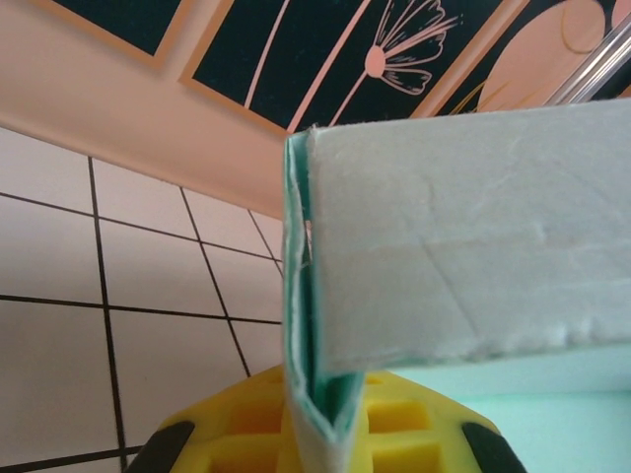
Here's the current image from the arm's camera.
pixel (153,293) depth from viewpoint - 11.9 inches.
deeper of pixel (24,350) and pixel (134,183) - Pixel (134,183).
dist pixel (504,46) to pixel (146,168) - 21.2 inches.
pixel (438,402) z distance from camera - 2.8 inches.
camera range to pixel (504,46) - 22.8 inches.
range to pixel (146,168) - 17.9 inches.
est. distance pixel (134,183) to pixel (287,51) - 8.9 inches.
